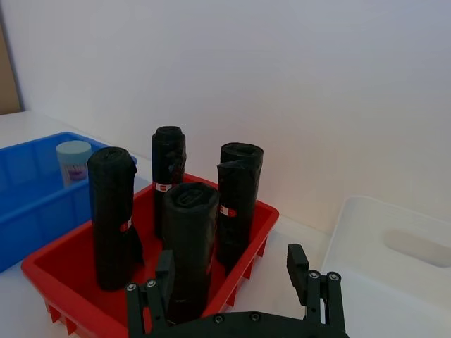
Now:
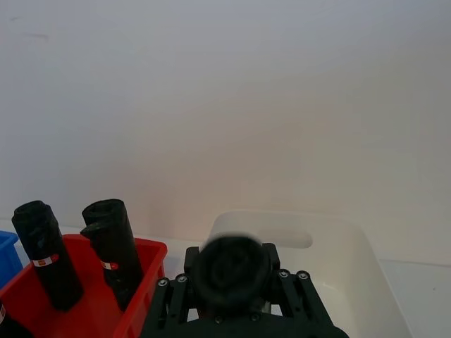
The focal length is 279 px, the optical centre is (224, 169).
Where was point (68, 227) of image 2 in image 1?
hidden
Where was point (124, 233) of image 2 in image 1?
[255, 182]
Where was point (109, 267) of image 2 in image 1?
[226, 212]
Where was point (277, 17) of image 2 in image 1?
out of view
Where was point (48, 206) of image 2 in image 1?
[184, 136]
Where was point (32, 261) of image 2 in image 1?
[155, 183]
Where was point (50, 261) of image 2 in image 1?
[169, 189]
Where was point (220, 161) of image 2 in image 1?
[359, 143]
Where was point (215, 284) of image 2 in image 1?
on the gripper
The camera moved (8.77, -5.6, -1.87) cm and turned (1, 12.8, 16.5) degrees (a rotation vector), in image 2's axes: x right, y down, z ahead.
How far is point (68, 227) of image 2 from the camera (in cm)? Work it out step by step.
In image 1: hidden, so can't triangulate
Depth by eye ≈ 56.7 cm
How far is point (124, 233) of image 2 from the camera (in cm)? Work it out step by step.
In image 1: (255, 182)
Lens distortion: small
Corrected for the turn = (255, 182) rotated by (-1, -12.8, -16.5) degrees = (196, 186)
Disparity in x = 196 - 124 = 72 px
Pixels from centre = 196 - 224 = -28 px
Depth = (focal length * move right - pixels from centre * move ahead) / disparity = (279 * 8.77 - (-28) * (-1.87)) / 72 = (2446.83 - 52.36) / 72 = 2394.47 / 72 = 33.3 cm
